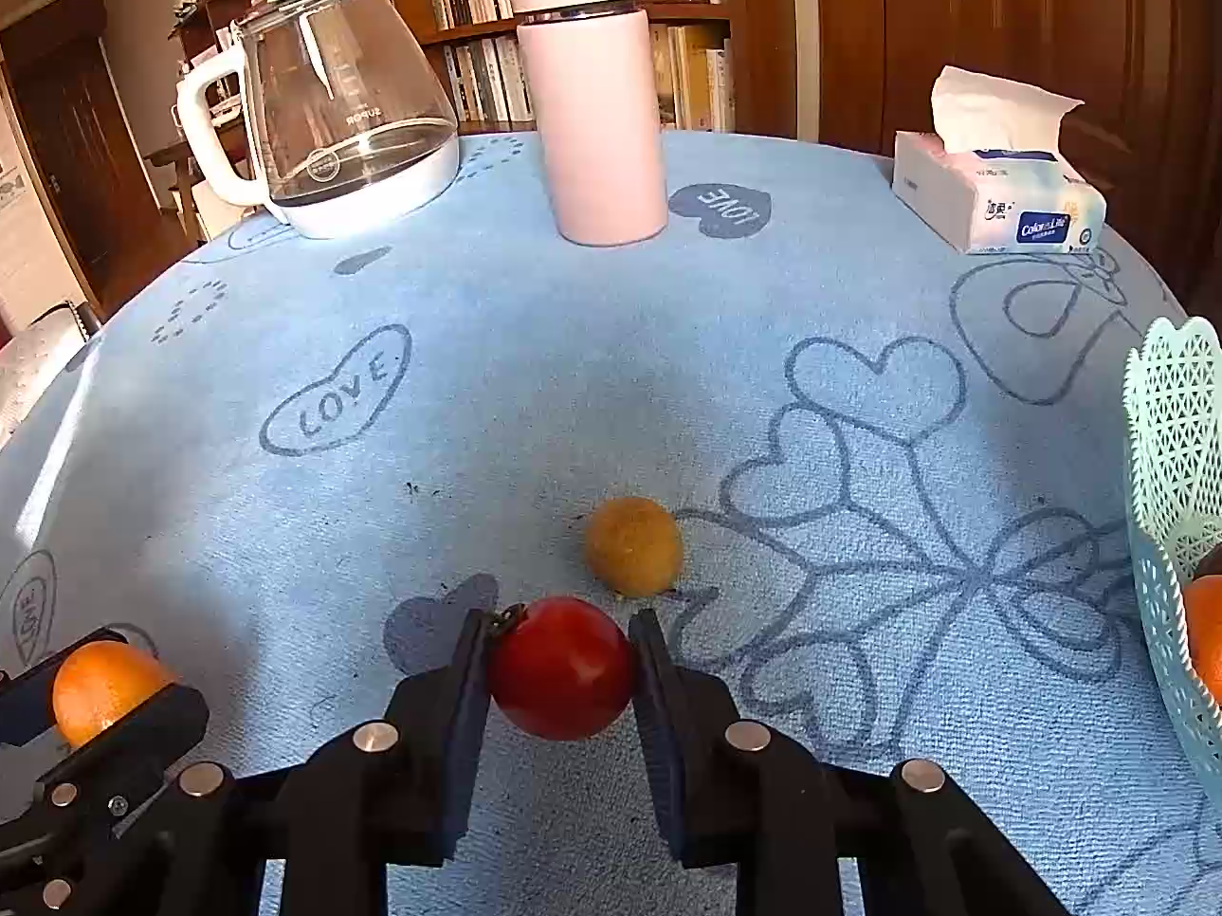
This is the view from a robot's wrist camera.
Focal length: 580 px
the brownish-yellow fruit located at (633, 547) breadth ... 25 mm
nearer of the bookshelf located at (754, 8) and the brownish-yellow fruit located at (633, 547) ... The brownish-yellow fruit
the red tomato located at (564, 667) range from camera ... 105 mm
